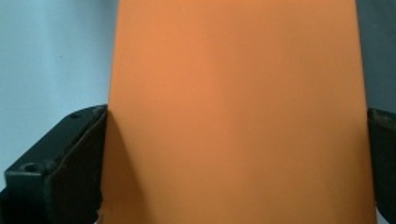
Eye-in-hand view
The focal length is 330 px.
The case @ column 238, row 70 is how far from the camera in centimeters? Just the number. 8.3
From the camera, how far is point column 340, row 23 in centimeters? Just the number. 8.6
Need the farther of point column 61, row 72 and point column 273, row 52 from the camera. point column 61, row 72
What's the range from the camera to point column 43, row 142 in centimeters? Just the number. 7.0
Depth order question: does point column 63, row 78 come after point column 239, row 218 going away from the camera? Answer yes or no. yes
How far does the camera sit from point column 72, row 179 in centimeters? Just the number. 6.6
